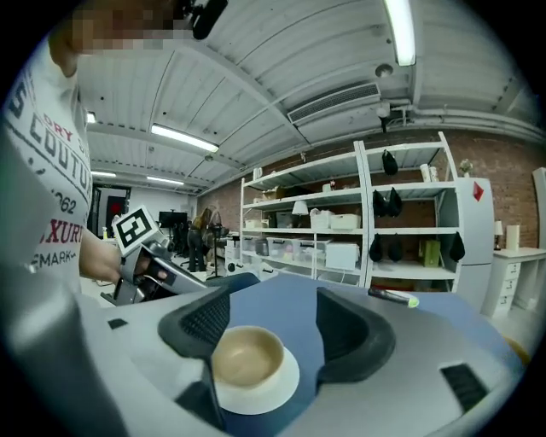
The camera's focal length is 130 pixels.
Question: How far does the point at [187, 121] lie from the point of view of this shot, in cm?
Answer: 159.5

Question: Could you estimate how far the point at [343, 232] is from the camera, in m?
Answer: 1.211

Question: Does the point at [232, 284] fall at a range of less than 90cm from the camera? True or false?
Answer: true

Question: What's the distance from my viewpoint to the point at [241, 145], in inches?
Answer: 98.2

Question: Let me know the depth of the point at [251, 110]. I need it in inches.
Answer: 62.4

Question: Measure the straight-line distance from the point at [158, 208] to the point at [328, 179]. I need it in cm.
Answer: 556.1

